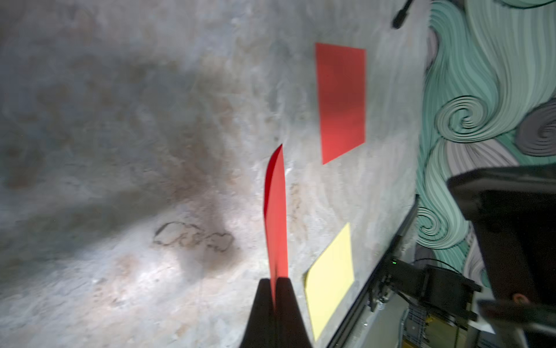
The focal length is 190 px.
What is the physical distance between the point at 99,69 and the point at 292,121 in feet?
0.457

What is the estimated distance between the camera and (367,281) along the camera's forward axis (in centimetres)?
40.9

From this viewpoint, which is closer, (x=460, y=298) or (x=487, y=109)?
(x=460, y=298)

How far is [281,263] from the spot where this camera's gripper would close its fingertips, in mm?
11

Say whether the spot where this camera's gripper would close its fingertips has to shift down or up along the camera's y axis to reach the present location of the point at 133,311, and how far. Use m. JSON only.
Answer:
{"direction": "down", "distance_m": 0.025}

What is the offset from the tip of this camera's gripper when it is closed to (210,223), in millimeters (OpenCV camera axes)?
(-47, -19, 48)

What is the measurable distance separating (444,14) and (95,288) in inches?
30.79

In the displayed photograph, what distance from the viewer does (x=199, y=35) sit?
0.402ft

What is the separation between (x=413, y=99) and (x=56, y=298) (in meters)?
0.611

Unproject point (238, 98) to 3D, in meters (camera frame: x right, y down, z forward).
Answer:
(-0.027, -0.055, 0.146)

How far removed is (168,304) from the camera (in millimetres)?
130

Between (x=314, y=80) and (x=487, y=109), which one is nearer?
(x=314, y=80)

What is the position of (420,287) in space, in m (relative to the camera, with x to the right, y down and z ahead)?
(0.303, 0.212, 0.402)

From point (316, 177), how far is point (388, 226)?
0.336 metres

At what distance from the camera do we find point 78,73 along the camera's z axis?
8.9 cm

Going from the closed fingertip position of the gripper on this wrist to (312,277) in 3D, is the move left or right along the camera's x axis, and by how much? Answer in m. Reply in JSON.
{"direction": "right", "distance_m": 0.049}

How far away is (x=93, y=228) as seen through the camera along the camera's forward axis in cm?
9.9

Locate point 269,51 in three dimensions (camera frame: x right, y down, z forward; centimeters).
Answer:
(-0.4, -9.7, 16.1)

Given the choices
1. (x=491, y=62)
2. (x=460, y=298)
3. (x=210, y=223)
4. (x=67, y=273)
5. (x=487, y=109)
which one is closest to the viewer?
(x=67, y=273)

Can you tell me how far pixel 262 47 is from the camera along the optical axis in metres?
0.156

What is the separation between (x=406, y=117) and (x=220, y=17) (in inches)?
18.12

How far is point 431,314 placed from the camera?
394 mm

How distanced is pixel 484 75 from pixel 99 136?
29.41 inches

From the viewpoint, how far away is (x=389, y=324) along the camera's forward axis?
59.2cm

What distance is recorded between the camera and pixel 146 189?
0.369 feet

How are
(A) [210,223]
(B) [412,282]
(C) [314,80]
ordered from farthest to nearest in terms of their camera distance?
(B) [412,282] → (C) [314,80] → (A) [210,223]

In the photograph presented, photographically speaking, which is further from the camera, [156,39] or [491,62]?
[491,62]
